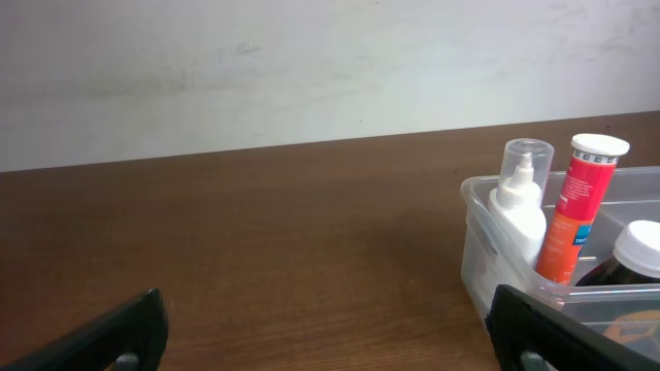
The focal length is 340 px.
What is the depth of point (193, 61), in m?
0.544
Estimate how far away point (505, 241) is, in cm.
22.7
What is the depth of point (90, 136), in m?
0.580
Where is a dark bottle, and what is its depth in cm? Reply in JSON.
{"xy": [631, 268], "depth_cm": 19.6}
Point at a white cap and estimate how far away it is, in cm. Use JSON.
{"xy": [637, 241], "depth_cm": 19.4}
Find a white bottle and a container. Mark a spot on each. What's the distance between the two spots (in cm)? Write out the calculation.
White bottle: at (514, 199), depth ≈ 24.6 cm
Container: at (631, 202), depth ≈ 31.4 cm
Difference across the image ≈ 15.0 cm
Depth difference = 31.4 - 24.6 = 6.8 cm
Total distance = √(difference across the image² + depth difference²) = √(15.0² + 6.8²) = 16.5 cm
